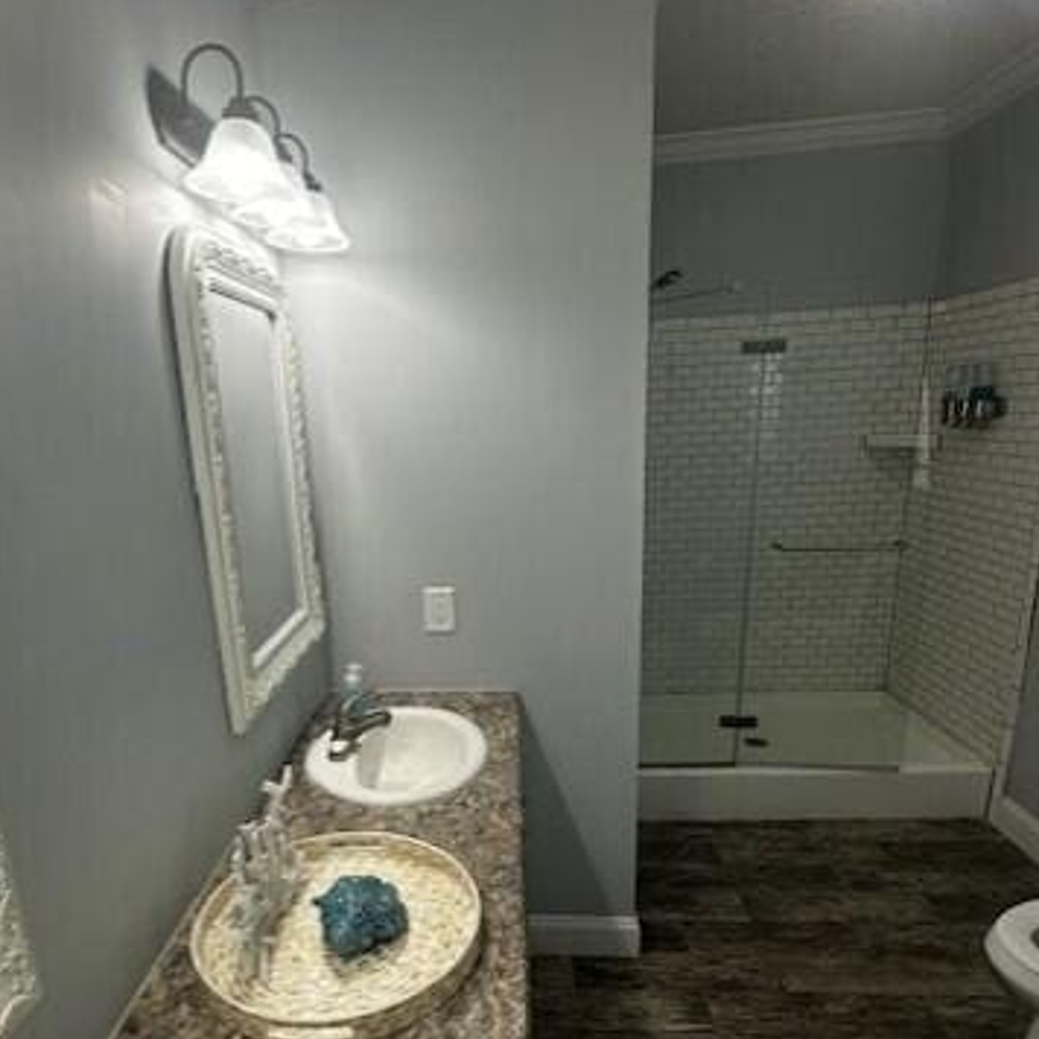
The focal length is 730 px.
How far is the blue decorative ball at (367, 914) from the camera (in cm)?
105.9
